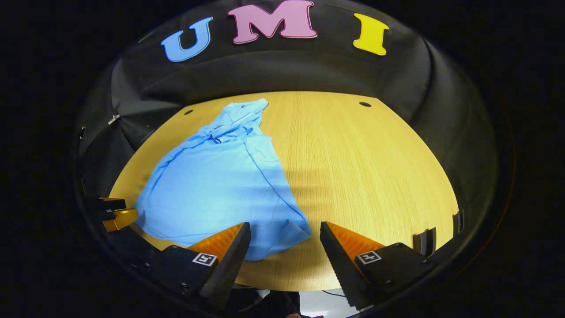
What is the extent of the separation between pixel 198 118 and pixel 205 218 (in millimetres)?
488

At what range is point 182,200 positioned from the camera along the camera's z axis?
0.21 meters

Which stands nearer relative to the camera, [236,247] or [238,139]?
[236,247]

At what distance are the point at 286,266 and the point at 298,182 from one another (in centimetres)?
14.5

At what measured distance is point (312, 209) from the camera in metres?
0.19

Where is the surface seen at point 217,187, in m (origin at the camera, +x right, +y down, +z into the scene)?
(-0.115, 0.050, 0.226)

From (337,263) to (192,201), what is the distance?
240mm

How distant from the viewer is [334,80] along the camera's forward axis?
0.52 metres

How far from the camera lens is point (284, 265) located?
13.2cm

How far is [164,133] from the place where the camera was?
1.465ft

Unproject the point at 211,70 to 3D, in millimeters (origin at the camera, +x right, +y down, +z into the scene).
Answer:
(-333, -492, 459)

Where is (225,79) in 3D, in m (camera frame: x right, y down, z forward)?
(-0.275, -0.453, 0.523)

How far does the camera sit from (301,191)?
0.698ft

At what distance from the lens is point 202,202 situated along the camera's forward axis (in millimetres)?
205

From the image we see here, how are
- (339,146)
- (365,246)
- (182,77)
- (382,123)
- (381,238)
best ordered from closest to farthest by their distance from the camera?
(365,246), (381,238), (339,146), (382,123), (182,77)

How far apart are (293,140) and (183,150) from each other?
29.5 centimetres

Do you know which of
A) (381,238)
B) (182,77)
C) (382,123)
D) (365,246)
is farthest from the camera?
(182,77)

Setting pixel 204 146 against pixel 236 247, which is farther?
pixel 204 146

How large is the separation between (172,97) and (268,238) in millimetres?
864

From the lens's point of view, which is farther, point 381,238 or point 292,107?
point 292,107

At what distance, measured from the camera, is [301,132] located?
0.33 meters

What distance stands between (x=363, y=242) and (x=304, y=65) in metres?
0.67

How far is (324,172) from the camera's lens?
0.772 feet
